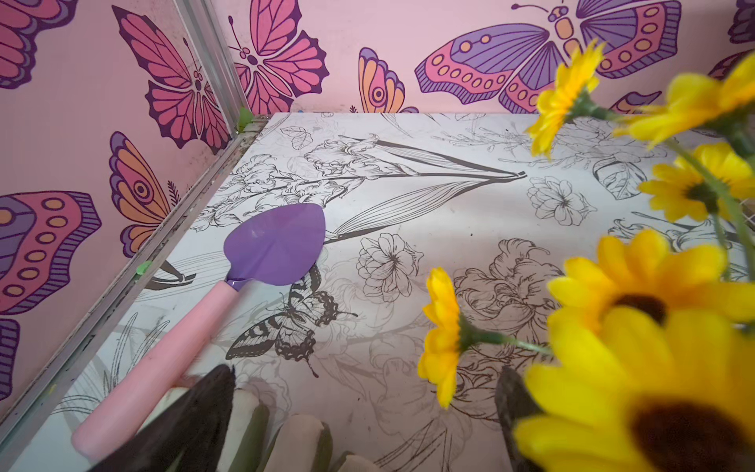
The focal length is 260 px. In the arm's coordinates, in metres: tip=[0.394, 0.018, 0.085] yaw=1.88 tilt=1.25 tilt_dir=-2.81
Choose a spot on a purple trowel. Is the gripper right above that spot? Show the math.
Purple trowel: at (273, 248)
Where the gripper would land: (375, 429)
Offset right in the image: about -0.084 m
Offset up in the image: about 0.120 m
Image right, in the arm's axes = (cos(yaw), sin(yaw)) = (cos(1.88), sin(1.88)) = (-0.304, 0.953)
Image up, in the arm's axes = (-sin(yaw), cos(yaw)) = (-0.953, -0.304)
Move = offset right * image right + offset up * image up = -0.084 * (-0.304, 0.953) + 0.120 * (-0.953, -0.304) = (-0.089, -0.117) m
Target = tip + move = (0.394, 0.018) + (-0.089, -0.117) = (0.305, -0.099) m
Length of the move = sqrt((-0.089)^2 + (-0.117)^2) = 0.147 m
Lined up (within 0.02 m)? 0.147 >= 0.02, so no
